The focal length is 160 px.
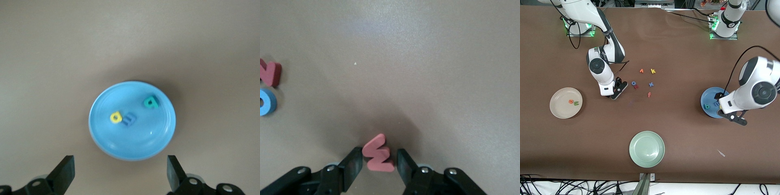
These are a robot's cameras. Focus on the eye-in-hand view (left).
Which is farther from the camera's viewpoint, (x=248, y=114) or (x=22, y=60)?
(x=248, y=114)

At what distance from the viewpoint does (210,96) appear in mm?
362

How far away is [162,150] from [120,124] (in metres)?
0.132

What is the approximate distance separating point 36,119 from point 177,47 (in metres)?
0.368

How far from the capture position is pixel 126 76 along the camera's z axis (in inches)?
13.75

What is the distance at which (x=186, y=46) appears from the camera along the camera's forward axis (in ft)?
1.079

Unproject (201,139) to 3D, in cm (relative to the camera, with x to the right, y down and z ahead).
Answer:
(17.8, 10.2, 39.6)

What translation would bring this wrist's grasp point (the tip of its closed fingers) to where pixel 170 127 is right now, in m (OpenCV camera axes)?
(0.101, 0.004, 0.202)

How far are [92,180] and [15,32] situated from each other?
16.01 inches

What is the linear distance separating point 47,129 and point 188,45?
38.6cm

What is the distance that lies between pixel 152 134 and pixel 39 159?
0.310 metres

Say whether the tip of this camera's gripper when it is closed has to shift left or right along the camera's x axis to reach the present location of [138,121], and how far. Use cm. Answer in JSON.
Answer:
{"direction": "right", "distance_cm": 2.8}

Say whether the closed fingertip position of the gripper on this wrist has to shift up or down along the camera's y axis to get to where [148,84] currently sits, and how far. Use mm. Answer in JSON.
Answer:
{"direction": "up", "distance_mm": 93}

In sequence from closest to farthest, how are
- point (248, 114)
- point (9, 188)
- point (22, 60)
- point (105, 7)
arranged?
point (9, 188) < point (105, 7) < point (22, 60) < point (248, 114)

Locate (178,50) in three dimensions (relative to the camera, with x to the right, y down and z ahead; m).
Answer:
(0.099, -0.102, 0.332)

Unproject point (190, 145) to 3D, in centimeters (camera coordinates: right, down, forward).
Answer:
(15.1, 11.8, 40.2)

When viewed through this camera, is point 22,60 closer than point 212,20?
No

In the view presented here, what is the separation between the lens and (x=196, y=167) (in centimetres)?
42.3

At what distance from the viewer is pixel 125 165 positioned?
1.388 feet

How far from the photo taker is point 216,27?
31.7 cm

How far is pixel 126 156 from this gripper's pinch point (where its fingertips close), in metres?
0.240

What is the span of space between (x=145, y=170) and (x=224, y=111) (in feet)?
0.831

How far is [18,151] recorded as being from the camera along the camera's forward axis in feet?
1.353

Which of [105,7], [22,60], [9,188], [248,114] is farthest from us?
[248,114]

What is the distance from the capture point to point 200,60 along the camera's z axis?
1.108 feet

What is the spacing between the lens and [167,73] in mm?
347

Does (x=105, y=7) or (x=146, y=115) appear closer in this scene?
(x=105, y=7)
